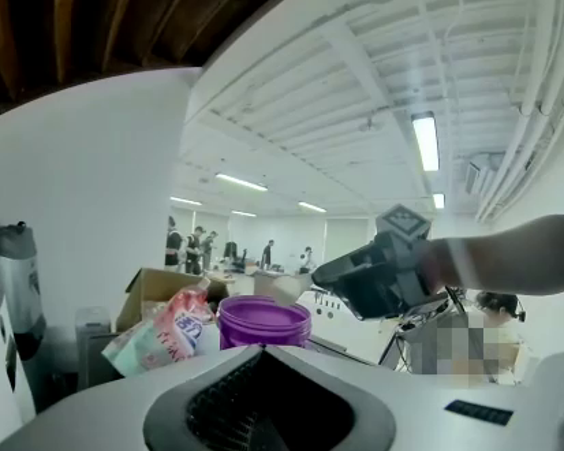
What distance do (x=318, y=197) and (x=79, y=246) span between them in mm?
4605

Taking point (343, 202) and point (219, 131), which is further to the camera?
point (343, 202)

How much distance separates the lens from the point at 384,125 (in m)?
1.853

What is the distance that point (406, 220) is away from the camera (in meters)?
0.294

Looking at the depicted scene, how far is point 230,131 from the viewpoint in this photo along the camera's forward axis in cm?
245.1

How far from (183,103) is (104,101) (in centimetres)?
62.6

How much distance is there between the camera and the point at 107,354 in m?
0.234

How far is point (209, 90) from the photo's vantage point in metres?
1.576

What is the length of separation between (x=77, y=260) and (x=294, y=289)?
4.454 feet

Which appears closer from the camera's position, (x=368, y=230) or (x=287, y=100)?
(x=287, y=100)

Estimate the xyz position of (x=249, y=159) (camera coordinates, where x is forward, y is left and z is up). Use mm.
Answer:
(3531, 560, 1172)

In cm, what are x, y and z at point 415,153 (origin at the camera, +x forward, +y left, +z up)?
(239.8, -171.4, 93.0)

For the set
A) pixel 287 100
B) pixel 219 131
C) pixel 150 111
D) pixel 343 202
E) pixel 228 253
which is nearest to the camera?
pixel 150 111

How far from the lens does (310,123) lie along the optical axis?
243.4 centimetres

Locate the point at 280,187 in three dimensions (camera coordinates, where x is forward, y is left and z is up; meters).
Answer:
(4.584, 0.025, 0.839)

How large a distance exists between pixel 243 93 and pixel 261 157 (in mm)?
1518

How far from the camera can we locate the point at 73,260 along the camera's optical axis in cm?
85.5

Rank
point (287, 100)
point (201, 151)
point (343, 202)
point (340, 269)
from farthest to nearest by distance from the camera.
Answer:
point (343, 202)
point (201, 151)
point (287, 100)
point (340, 269)

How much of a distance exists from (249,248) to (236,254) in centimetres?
32.8

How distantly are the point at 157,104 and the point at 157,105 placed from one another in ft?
0.040

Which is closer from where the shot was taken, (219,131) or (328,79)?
(328,79)

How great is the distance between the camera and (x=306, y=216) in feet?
16.082

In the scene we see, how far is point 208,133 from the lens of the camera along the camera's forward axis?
266.5 centimetres
